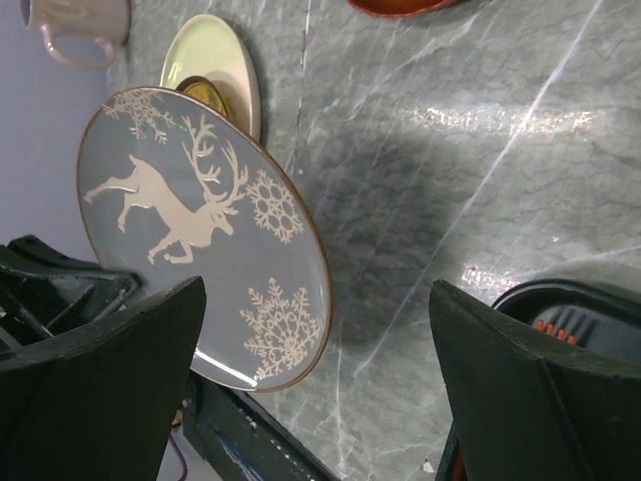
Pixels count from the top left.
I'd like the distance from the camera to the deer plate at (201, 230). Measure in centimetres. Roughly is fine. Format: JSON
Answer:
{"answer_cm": 26}
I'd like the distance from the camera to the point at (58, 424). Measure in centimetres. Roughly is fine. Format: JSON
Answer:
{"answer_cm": 7}
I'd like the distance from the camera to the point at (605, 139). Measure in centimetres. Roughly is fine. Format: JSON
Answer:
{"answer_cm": 18}
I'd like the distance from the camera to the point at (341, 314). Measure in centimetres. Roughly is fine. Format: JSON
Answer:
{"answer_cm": 32}
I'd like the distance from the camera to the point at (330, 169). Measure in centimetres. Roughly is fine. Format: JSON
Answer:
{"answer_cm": 31}
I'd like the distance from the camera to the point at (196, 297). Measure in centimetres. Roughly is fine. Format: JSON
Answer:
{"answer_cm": 14}
